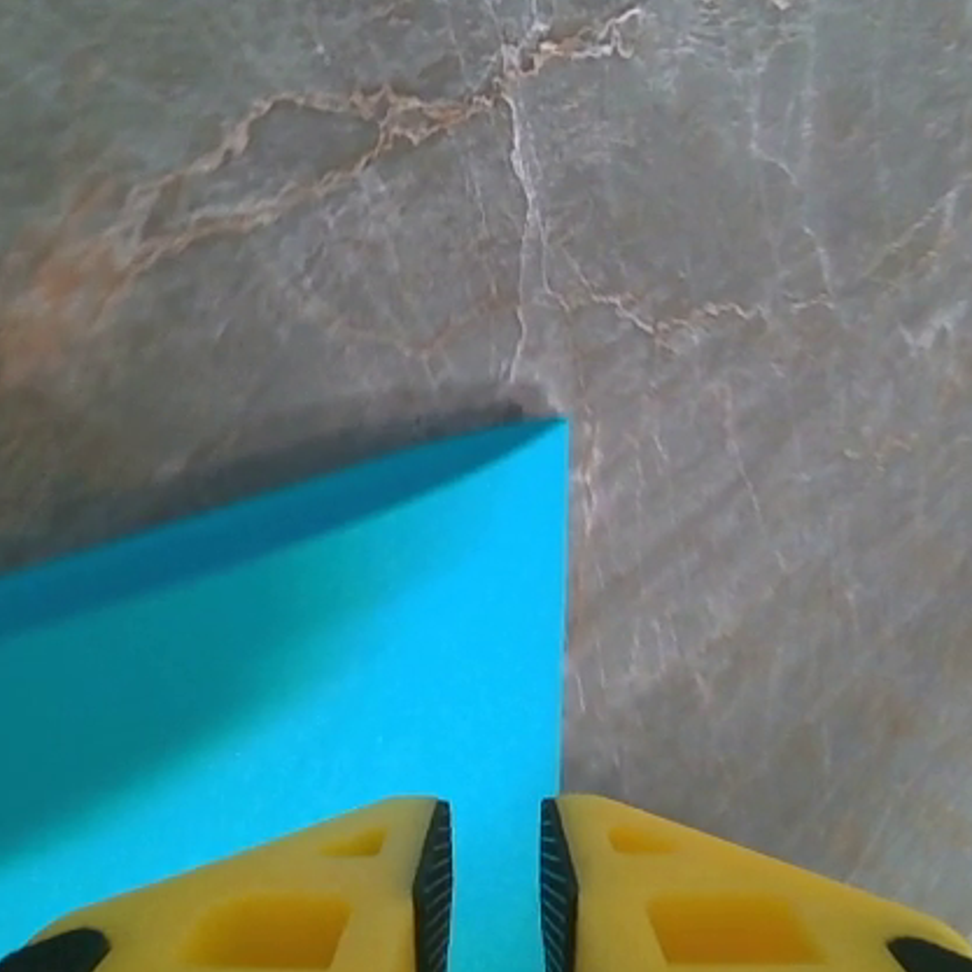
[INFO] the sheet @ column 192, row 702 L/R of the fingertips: Left
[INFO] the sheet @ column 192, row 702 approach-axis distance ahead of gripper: 1.4 cm
